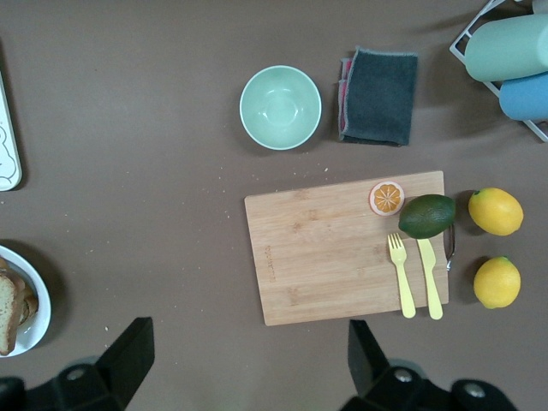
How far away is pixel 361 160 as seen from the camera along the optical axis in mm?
549

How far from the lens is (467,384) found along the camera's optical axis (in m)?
0.10

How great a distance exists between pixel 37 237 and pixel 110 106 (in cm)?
27.5

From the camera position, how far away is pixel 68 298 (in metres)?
0.61

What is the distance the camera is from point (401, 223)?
20.29 inches

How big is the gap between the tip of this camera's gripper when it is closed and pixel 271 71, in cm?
40.9

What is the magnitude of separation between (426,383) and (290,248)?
1.525 ft

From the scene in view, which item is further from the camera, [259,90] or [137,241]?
[137,241]

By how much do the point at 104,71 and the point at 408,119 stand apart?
493 mm

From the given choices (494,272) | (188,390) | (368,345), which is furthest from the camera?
(188,390)

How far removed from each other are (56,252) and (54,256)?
1.0cm

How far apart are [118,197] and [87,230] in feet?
0.28

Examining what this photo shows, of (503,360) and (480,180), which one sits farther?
(503,360)

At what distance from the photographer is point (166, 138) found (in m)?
0.55

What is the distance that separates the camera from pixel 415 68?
19.94 inches

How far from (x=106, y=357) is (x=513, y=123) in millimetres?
638

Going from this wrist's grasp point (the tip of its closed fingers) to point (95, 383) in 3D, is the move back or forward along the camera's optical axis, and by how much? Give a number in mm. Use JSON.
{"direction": "back", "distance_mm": 61}

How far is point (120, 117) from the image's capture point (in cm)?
54.5

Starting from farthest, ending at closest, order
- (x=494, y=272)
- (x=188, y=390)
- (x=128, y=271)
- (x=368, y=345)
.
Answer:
(x=188, y=390) > (x=128, y=271) > (x=494, y=272) > (x=368, y=345)

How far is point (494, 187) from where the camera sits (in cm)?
55.2

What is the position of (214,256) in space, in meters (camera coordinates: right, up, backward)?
(-0.109, -0.088, -0.588)

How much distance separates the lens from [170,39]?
0.52 m

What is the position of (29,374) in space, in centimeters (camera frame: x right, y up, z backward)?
(-48.5, -33.0, -64.6)

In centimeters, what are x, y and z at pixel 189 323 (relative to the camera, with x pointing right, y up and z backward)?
(-16.1, -21.7, -61.5)

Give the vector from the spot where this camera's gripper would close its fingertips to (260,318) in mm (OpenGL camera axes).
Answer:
(-18, -147, -446)

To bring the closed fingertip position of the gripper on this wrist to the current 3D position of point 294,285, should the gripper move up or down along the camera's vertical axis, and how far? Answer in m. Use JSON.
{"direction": "down", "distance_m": 0.078}

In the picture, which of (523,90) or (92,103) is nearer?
(523,90)
